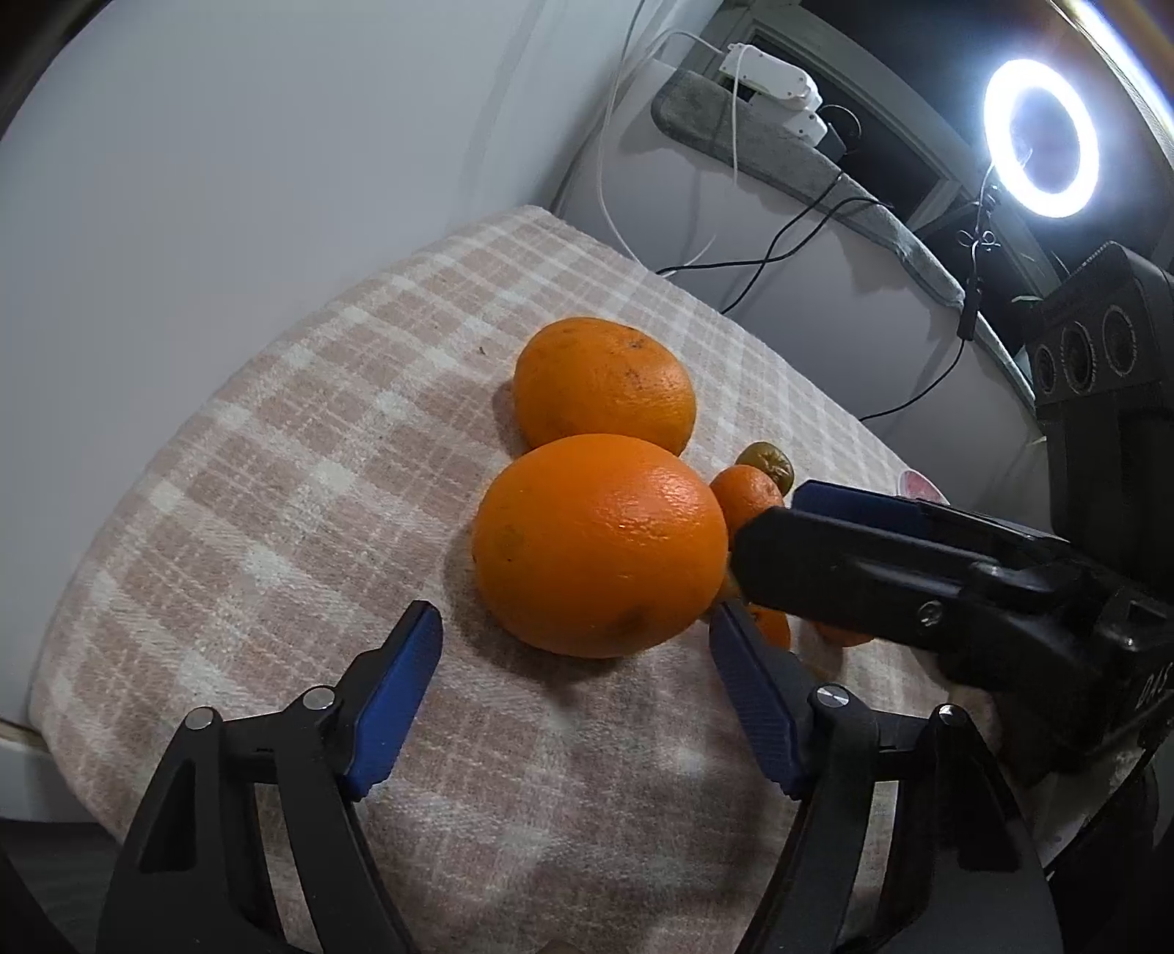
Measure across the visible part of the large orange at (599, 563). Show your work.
True size ≈ 5.9 cm
Edge pixels: (599, 434), (599, 657)
Apparent size = 657 - 434 = 223 px
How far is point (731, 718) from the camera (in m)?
0.145
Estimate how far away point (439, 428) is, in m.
0.166
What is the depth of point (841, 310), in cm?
45.1
